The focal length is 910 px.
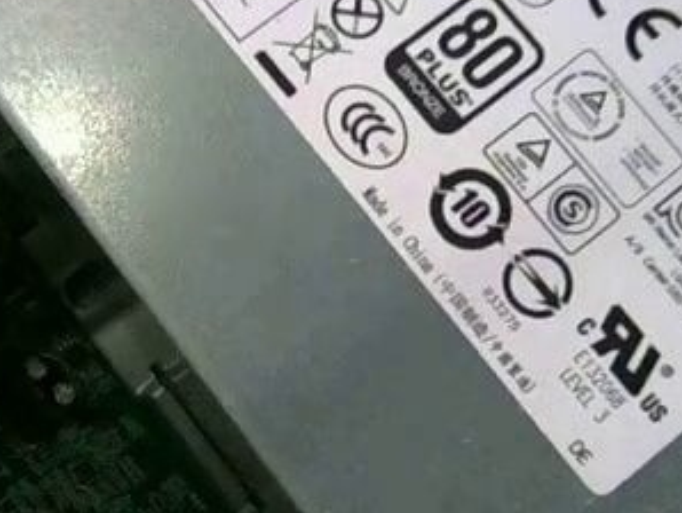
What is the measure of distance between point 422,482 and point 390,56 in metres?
0.036

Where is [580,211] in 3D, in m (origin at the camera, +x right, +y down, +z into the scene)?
(0.020, -0.004, 0.081)

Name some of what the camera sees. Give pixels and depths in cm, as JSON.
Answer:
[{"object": "grey power supply", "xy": [403, 127], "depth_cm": 8.0}]

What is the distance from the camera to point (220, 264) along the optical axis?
2.97 inches

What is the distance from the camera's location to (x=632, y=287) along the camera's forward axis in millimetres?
80

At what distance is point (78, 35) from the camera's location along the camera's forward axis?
0.078 metres

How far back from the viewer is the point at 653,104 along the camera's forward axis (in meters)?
0.084

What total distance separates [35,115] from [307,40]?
0.024 meters

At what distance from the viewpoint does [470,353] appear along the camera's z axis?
0.077 metres

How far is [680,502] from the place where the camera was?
0.251ft

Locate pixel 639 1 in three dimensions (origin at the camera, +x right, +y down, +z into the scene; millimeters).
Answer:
(26, -22, 86)

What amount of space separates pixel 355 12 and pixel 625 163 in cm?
2.7

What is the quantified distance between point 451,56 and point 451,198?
0.041ft

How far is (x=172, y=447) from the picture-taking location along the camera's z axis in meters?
0.211

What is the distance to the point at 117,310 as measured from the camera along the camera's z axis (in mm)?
220
